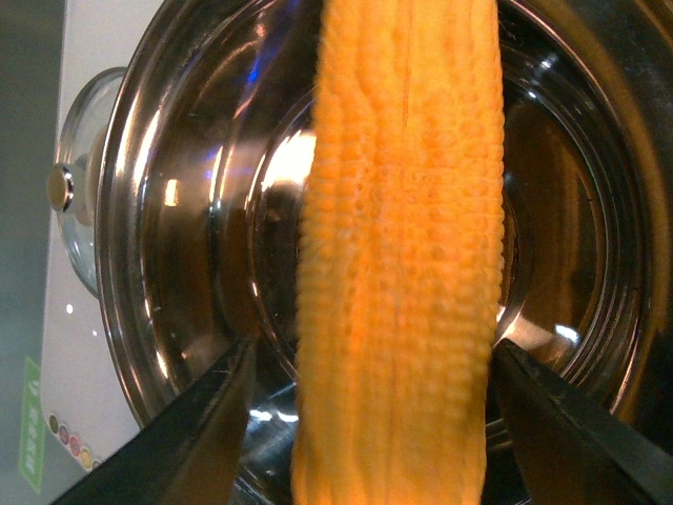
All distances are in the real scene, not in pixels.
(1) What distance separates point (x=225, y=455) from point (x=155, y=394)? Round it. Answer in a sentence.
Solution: The segment joining point (x=225, y=455) and point (x=155, y=394) has a length of 13 centimetres.
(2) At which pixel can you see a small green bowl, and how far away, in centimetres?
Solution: I don't see a small green bowl.
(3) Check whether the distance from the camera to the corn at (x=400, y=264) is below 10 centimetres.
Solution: Yes
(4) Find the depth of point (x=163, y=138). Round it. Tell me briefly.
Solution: The camera is separated from point (x=163, y=138) by 20 centimetres.
